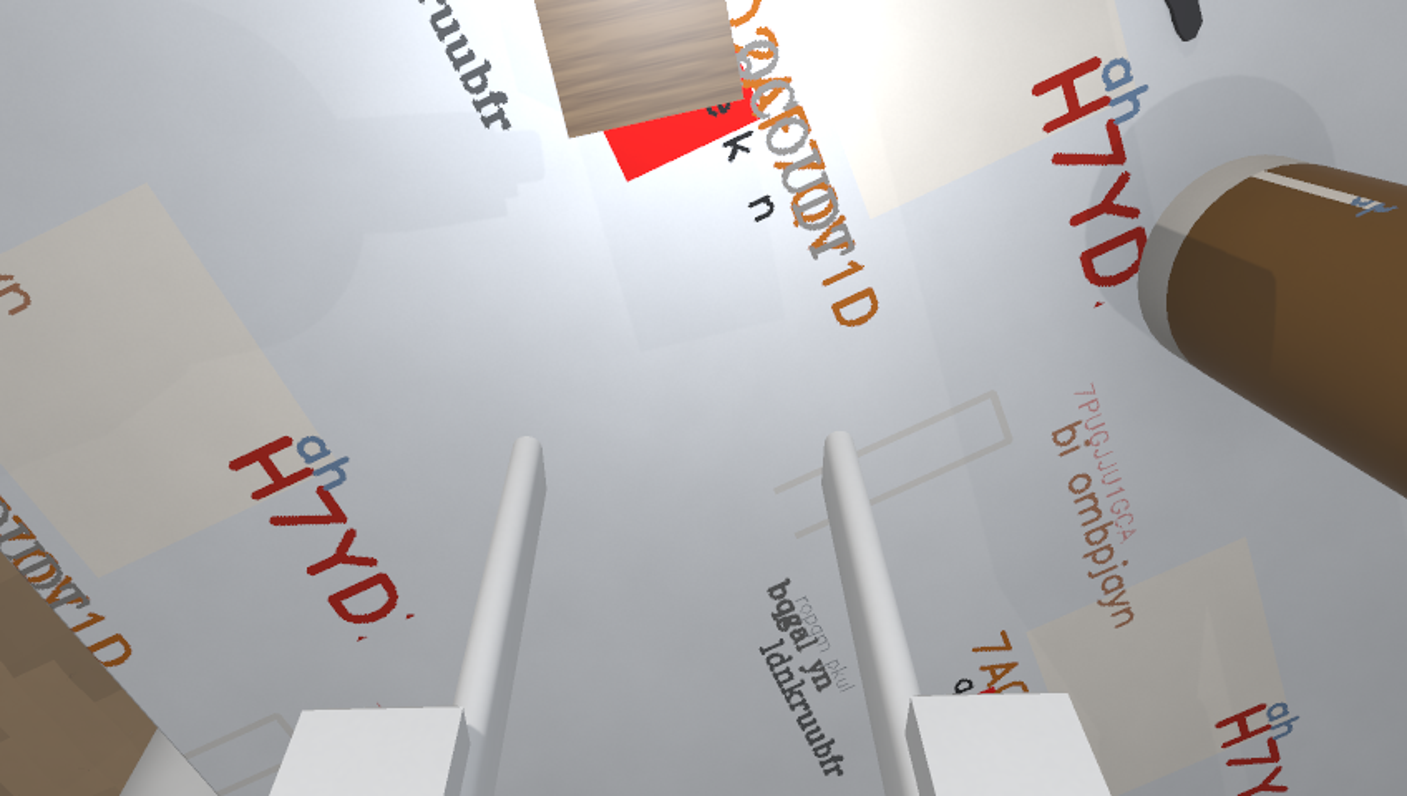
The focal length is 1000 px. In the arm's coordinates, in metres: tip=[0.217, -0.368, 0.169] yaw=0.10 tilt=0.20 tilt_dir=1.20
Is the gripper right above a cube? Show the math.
Cube: at (637, 58)
Going straight down, the gripper lands at: (631, 231)
Error right in the image ≈ 0.001 m
Error up in the image ≈ 0.045 m
Image right, in the arm's axes = (cos(yaw), sin(yaw)) = (cos(0.10), sin(0.10)) = (0.995, 0.100)
Image up, in the arm's axes = (-sin(yaw), cos(yaw)) = (-0.100, 0.995)
Move = error right × image right + error up × image up = 0.001 × (0.995, 0.100) + 0.045 × (-0.100, 0.995) = (-0.004, 0.045) m
Goal = tip + move = (0.217, -0.368) + (-0.004, 0.045) = (0.213, -0.323) m
Distance to move = √((-0.004)² + 0.045²) = 0.045 m
Lined up (within 0.02 m)? 0.045 ≥ 0.02, so no
